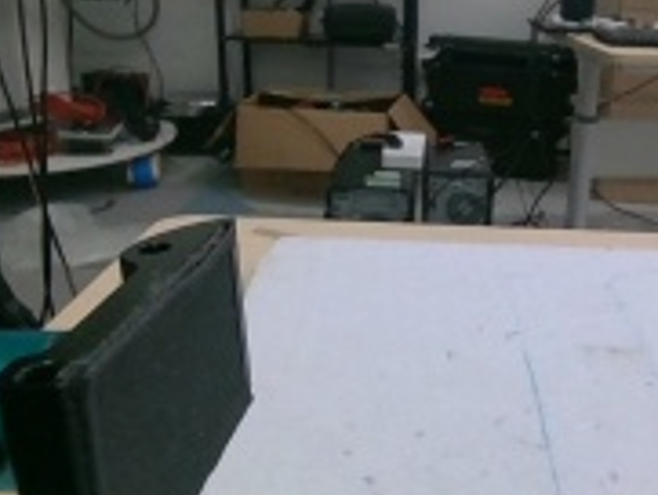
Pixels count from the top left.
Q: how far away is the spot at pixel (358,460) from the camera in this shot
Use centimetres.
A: 27 centimetres from the camera.
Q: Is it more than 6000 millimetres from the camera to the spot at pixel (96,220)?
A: No.
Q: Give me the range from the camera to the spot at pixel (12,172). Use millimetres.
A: The depth is 2560 millimetres.
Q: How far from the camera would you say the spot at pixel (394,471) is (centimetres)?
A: Approximately 26 centimetres.
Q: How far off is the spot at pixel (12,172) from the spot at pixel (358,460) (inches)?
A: Just about 98 inches.
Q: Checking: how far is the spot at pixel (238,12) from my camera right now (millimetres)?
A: It's roughly 3259 millimetres from the lens.
